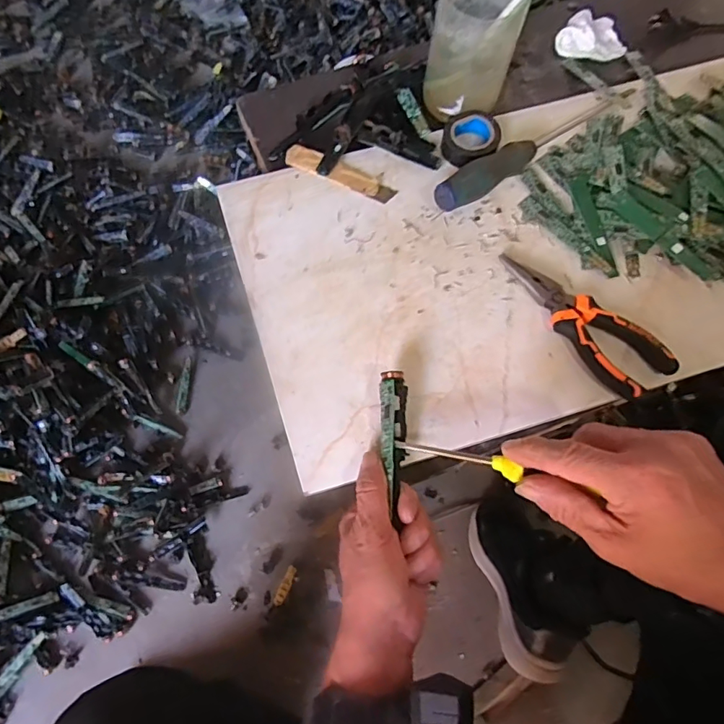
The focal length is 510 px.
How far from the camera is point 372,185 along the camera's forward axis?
0.472 m

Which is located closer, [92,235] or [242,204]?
[242,204]

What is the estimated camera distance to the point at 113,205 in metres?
0.925

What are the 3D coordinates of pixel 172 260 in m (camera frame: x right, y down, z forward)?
(-0.342, -0.179, 0.902)

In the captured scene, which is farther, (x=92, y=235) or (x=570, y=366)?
(x=92, y=235)

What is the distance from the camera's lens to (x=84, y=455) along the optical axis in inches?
29.80

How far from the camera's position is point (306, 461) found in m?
0.375

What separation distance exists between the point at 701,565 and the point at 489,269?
0.272 metres

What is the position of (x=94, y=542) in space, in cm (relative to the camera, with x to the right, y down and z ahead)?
(-40.5, 27.3, 71.9)

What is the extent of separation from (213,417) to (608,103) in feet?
2.209

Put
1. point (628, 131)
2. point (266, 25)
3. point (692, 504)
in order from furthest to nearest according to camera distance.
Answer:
1. point (266, 25)
2. point (628, 131)
3. point (692, 504)

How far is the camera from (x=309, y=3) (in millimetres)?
1127

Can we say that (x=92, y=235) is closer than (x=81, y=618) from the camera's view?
No

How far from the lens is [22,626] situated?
0.651m

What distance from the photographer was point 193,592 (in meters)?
0.714

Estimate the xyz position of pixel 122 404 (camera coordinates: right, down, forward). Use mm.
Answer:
(-388, 70, 788)

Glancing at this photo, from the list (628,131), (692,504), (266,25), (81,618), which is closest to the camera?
(692,504)

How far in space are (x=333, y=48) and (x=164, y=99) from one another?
351 mm

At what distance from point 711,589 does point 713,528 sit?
0.098 feet

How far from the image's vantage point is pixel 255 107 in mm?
520

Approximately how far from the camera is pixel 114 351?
31.40 inches

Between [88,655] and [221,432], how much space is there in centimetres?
37.3

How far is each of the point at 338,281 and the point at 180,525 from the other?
509 millimetres
